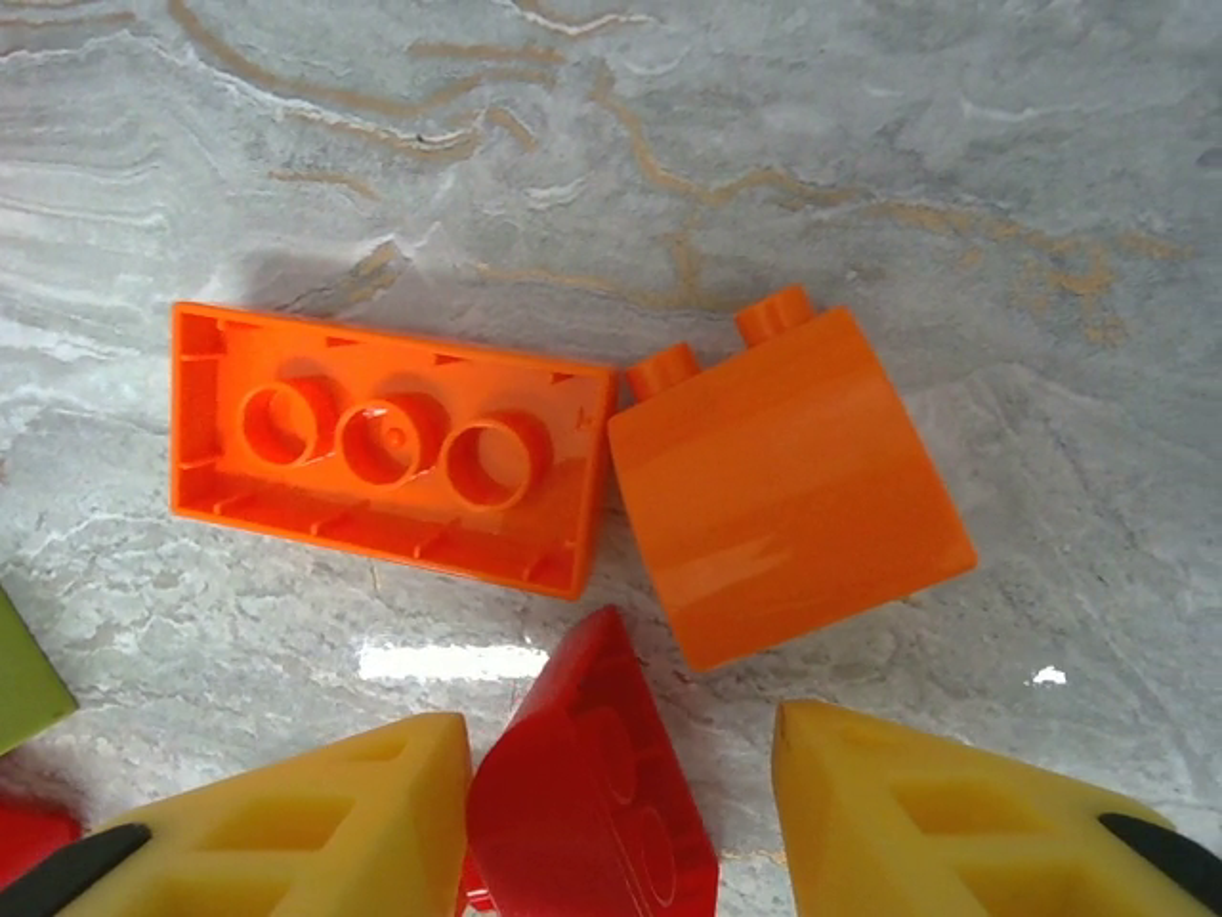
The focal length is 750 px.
Reading the photo as a north-up map, which of the tilted red brick at 592,793 or the sloped orange brick at 783,488 would you reach first when walking in from its southern edge?
the tilted red brick
Which of the tilted red brick at 592,793 or the long orange brick at 392,449 sits with a smaller gap to the image's lower border?
the tilted red brick
If the tilted red brick at 592,793 tows the sloped orange brick at 783,488 behind it, which way is the pair heading in the image, right or left?
left
Which way should the camera pan to bring the long orange brick at 392,449 to the centre of the view, right or left?
left
After turning the printed photo 180 degrees, which side of the tilted red brick at 592,793 is the sloped orange brick at 783,488 on, right or left?
left
